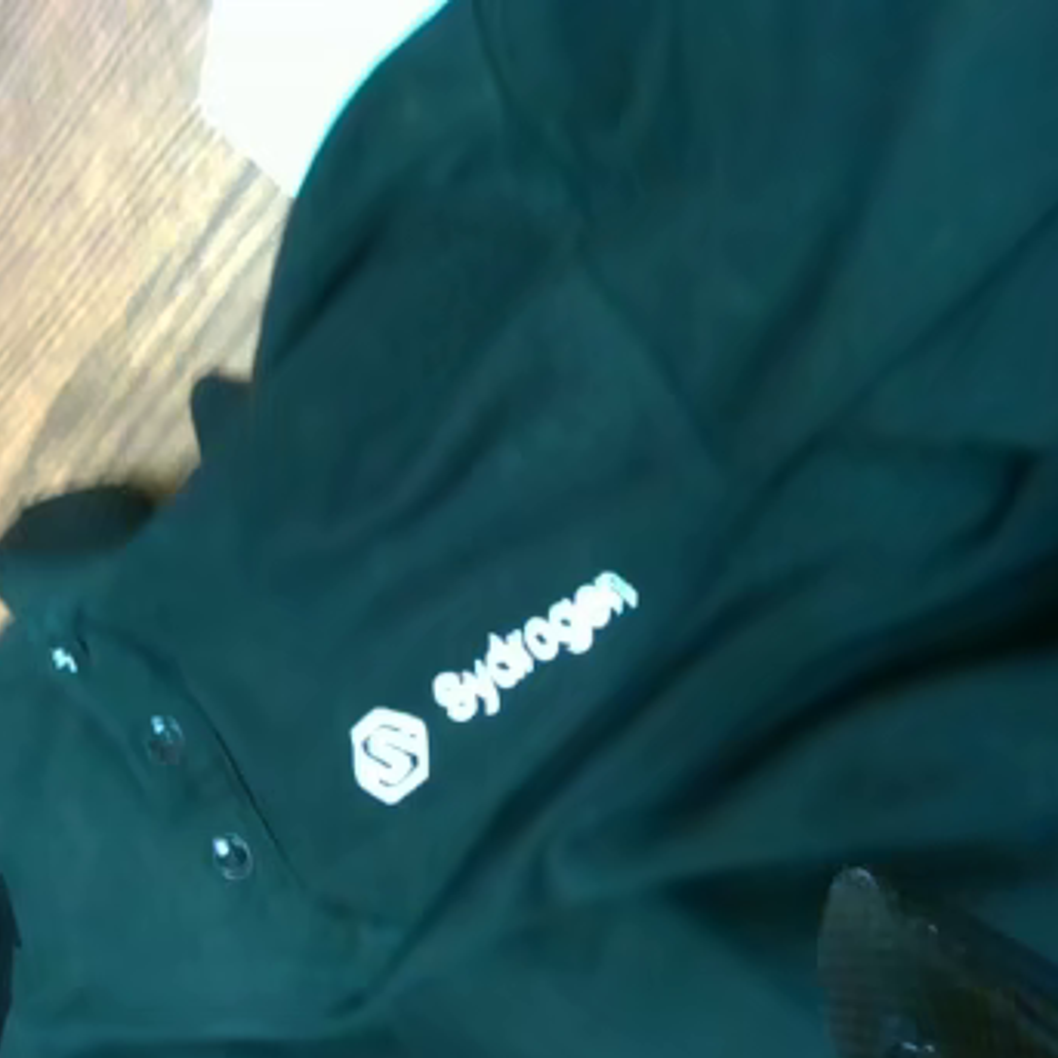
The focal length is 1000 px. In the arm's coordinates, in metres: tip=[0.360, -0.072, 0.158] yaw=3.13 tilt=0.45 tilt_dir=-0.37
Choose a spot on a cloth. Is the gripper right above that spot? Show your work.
Cloth: at (707, 569)
Going straight down, the gripper lands at: (685, 549)
Offset right in the picture: about 0.004 m
Offset up in the picture: about -0.006 m
Picture right, in the arm's axes = (cos(yaw), sin(yaw)) = (cos(3.13), sin(3.13)) = (-1.000, 0.012)
Picture up, in the arm's axes = (-sin(yaw), cos(yaw)) = (-0.012, -1.000)
Move = offset right * picture right + offset up * picture up = 0.004 * (-1.000, 0.012) + (-0.006) * (-0.012, -1.000) = (-0.004, 0.006) m
Target = tip + move = (0.360, -0.072) + (-0.004, 0.006) = (0.356, -0.066) m
Length of the move = sqrt((-0.004)^2 + 0.006^2) = 0.007 m
Lined up (within 0.02 m)? 0.007 < 0.02, so yes
